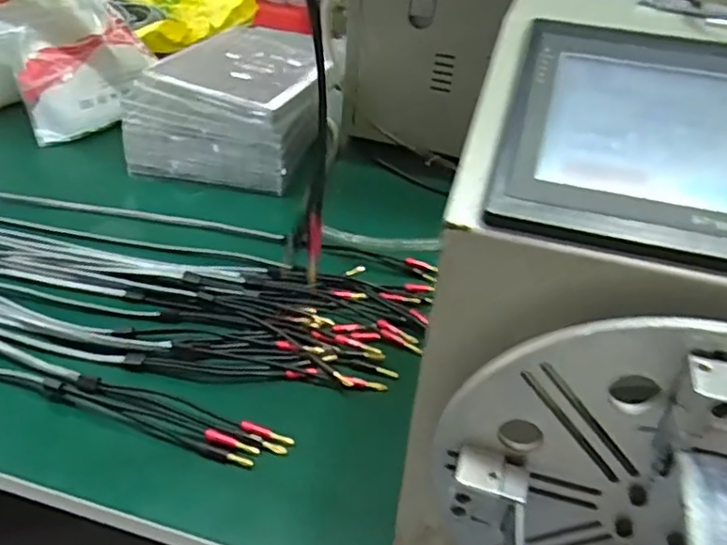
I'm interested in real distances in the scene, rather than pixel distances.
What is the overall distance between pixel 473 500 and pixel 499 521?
0.052 ft

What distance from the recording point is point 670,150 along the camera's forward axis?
298 millimetres

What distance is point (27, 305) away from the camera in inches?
24.61

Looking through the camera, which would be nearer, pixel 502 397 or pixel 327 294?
pixel 502 397

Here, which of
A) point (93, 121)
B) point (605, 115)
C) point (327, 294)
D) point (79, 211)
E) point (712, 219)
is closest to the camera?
point (712, 219)

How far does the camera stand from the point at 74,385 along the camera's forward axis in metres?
0.55

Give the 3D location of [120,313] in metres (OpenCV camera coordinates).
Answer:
(-0.238, 0.040, 0.624)

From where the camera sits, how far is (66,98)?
0.93 metres

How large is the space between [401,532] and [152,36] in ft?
3.61

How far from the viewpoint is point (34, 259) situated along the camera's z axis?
697 mm

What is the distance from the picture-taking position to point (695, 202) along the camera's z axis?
287 mm

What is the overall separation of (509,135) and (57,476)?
41.3cm

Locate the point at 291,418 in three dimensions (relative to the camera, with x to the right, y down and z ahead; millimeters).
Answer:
(-60, 122, 533)

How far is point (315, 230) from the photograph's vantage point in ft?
1.27

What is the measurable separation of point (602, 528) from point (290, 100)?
68.0 centimetres

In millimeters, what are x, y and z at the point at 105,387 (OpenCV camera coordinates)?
(-221, 99, 548)

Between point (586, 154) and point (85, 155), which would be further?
point (85, 155)

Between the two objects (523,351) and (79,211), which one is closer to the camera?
(523,351)

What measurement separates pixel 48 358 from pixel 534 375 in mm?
457

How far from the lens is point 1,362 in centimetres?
56.0

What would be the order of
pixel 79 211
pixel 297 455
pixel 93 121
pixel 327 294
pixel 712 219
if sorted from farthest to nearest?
pixel 93 121 > pixel 79 211 > pixel 327 294 > pixel 297 455 > pixel 712 219

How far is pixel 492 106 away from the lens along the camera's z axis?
0.32 metres

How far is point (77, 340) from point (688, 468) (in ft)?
1.71
